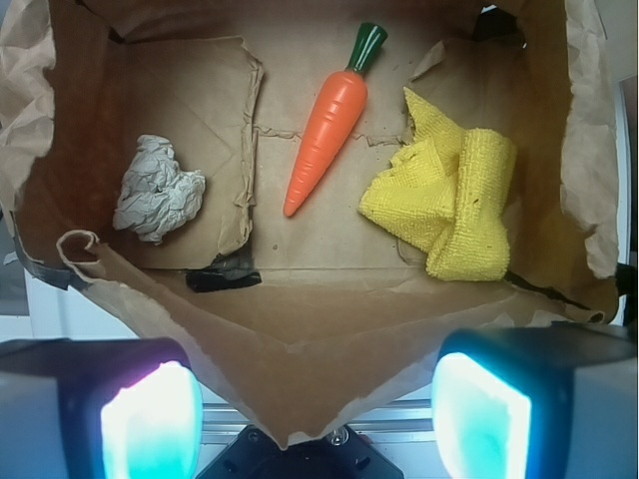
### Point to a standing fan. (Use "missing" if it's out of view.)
missing

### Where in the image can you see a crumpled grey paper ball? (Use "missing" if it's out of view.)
(158, 189)

